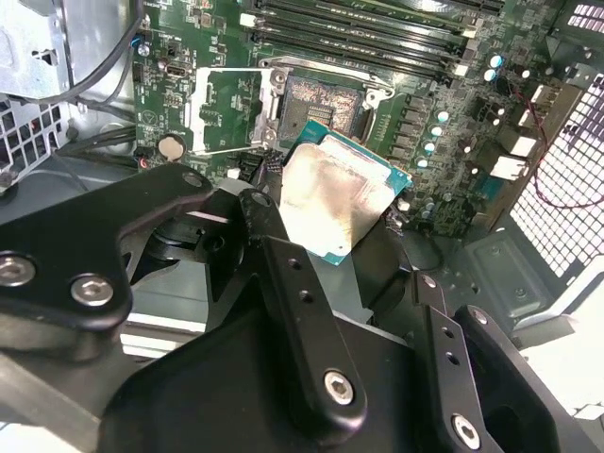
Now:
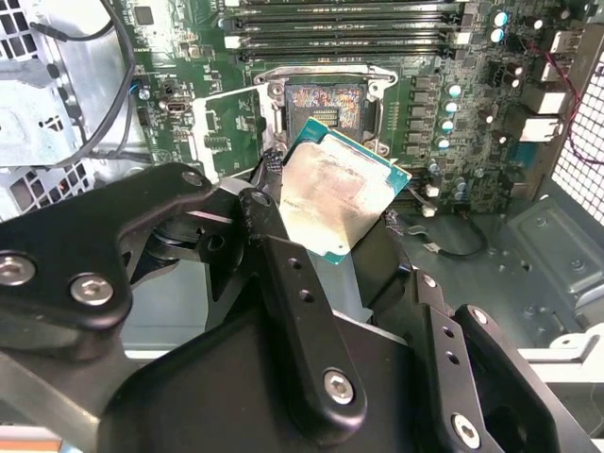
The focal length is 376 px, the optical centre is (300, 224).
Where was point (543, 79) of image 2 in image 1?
[520, 124]
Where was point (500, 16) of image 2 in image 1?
[496, 58]
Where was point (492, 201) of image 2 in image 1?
[453, 225]
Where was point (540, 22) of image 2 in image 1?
[527, 72]
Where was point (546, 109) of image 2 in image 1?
[518, 151]
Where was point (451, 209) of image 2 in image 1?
[416, 226]
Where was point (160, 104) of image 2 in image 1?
[159, 64]
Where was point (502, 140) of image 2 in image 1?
[474, 171]
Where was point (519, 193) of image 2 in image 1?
[478, 223]
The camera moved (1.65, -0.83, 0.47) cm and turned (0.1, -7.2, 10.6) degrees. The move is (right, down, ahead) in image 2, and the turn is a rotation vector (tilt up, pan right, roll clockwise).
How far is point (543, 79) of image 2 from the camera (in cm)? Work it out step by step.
Match in image 1: (520, 124)
Lens distortion: small
Without the rotation = (520, 124) rotated by (-0.1, 7.2, -10.6) degrees = (563, 70)
Parallax in x = 563 - 543 = 20 px
Pixels from centre = 563 - 300 = 263 px
Depth = (focal length * move right - pixels from centre * move ahead) / parallax = (376 * 1.65 - 263 * 0.47) / 20 = (620.4 - 123.61) / 20 = 496.79 / 20 = 24.8 cm
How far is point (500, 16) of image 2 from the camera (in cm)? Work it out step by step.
Match in image 1: (496, 58)
Lens distortion: small
Without the rotation = (496, 58) rotated by (-0.1, 7.2, -10.6) degrees = (522, 7)
Parallax in x = 522 - 500 = 22 px
Pixels from centre = 522 - 300 = 222 px
Depth = (focal length * move right - pixels from centre * move ahead) / parallax = (376 * 1.65 - 222 * 0.47) / 22 = (620.4 - 104.34) / 22 = 516.06 / 22 = 23.5 cm
